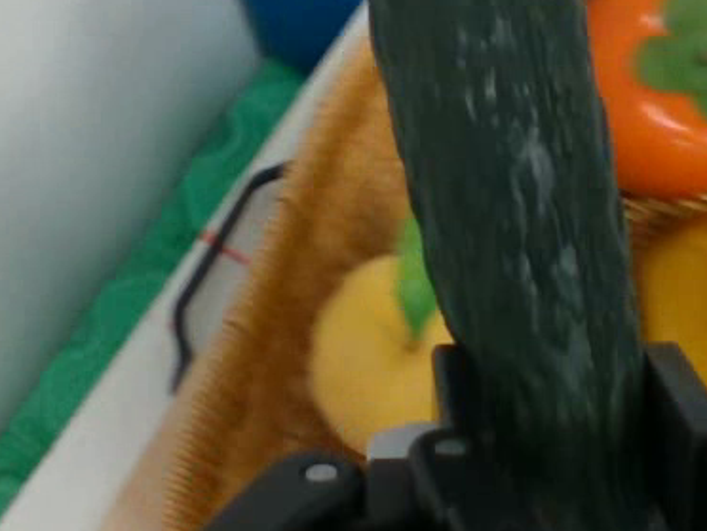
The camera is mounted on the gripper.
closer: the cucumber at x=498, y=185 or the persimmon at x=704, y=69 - the cucumber
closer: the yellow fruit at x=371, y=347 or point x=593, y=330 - point x=593, y=330
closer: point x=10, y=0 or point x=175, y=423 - point x=175, y=423
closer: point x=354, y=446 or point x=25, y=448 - point x=354, y=446
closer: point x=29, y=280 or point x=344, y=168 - point x=344, y=168
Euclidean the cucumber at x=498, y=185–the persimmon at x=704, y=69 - 26.3 cm
